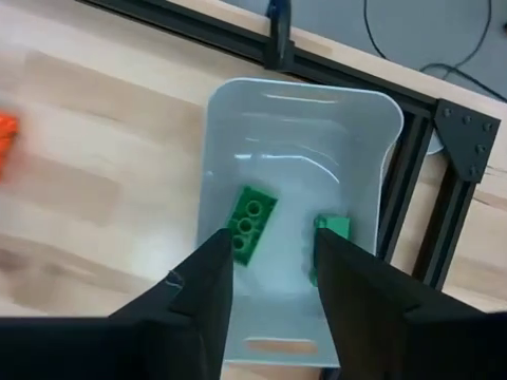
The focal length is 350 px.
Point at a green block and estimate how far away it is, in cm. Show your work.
Position in the image: (256, 204)
Endpoints: (230, 218), (262, 232)
Size in pixels = √((262 − 230)² + (232 − 218)²) = 35 px
Physical size ≈ 2.9 cm
Depth = focal length × physical size ÷ size in pixels = 350 × 2.9 ÷ 35 = 29.0 cm
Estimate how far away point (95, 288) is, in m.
0.31
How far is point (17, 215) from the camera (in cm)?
30.2
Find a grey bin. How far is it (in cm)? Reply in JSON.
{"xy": [300, 138], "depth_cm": 30.6}
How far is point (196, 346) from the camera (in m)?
0.06
